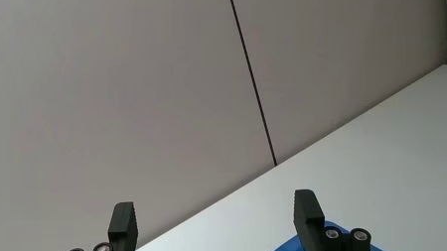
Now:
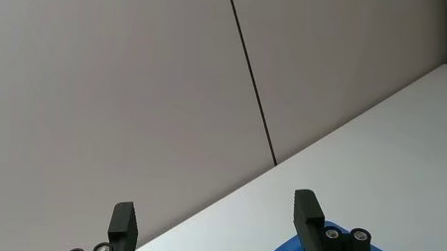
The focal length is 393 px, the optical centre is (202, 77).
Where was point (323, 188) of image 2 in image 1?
[323, 188]
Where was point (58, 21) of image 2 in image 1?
[58, 21]
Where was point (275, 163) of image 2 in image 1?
[275, 163]
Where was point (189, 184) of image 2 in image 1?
[189, 184]
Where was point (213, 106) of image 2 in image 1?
[213, 106]
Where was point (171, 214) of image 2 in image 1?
[171, 214]
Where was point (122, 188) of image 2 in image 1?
[122, 188]
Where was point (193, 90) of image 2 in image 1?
[193, 90]
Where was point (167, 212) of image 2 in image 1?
[167, 212]
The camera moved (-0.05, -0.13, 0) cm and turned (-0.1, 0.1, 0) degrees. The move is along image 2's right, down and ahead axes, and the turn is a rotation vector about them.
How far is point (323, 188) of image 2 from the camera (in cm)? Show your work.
Same point in image 1: (323, 188)
Lens distortion: small
Without the rotation = (323, 188) rotated by (0.1, -0.1, 0) degrees = (322, 187)
Disparity in x = 322 - 323 = -1 px, too small to triangulate
Estimated depth ≈ 51.9 cm
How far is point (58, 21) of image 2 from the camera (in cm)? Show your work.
Same point in image 1: (58, 21)
Lens distortion: small
Without the rotation = (58, 21) rotated by (0.1, -0.1, 0) degrees = (57, 20)
Disparity in x = 57 - 58 = -1 px, too small to triangulate
Estimated depth ≈ 44.6 cm
